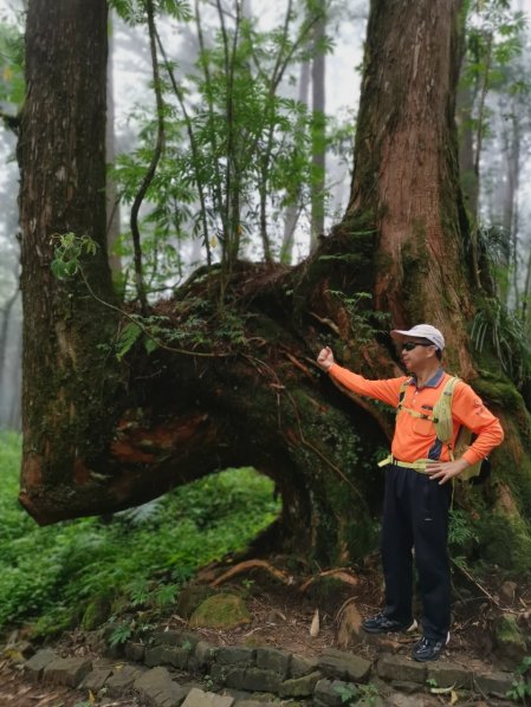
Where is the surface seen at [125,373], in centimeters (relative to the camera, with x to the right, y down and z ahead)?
(-128, 18, 497)

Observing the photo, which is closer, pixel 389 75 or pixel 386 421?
pixel 386 421

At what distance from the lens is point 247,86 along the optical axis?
5754mm

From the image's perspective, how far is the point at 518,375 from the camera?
5189 mm

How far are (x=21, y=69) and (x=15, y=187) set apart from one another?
1152 inches

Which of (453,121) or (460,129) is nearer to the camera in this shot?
(453,121)

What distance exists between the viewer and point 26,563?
22.8 feet

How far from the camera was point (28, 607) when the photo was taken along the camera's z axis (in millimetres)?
5983

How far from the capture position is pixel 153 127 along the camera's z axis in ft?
20.9

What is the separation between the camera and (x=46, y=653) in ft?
15.2

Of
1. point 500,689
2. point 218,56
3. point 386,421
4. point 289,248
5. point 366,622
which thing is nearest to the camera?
point 500,689

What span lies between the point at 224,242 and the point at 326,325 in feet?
4.39

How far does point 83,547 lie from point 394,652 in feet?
16.0

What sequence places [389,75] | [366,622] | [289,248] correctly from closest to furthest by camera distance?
[366,622], [389,75], [289,248]

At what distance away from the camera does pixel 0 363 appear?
29297 mm

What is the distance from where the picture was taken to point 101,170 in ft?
17.1

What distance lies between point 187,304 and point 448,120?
3.30 metres

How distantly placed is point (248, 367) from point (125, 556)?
11.4 feet

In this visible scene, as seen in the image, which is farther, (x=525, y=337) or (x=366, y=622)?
(x=525, y=337)

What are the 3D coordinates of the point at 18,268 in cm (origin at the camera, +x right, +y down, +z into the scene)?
(-1417, -485, 3109)

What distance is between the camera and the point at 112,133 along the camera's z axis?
1252 cm

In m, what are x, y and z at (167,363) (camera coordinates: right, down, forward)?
(-0.92, 0.09, 5.09)

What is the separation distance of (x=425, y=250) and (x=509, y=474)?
2120mm
